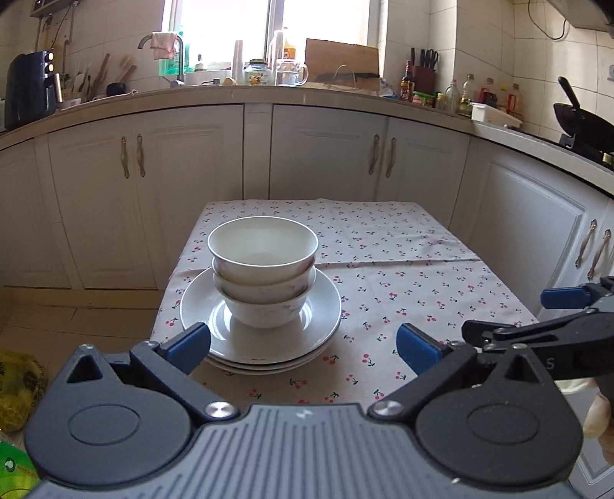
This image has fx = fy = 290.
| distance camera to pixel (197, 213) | 912 millimeters |
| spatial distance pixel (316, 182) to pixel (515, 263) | 729 millimeters |
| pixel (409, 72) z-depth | 1098 millimeters |
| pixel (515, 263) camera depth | 753 millimeters |
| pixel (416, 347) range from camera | 114 millimeters |
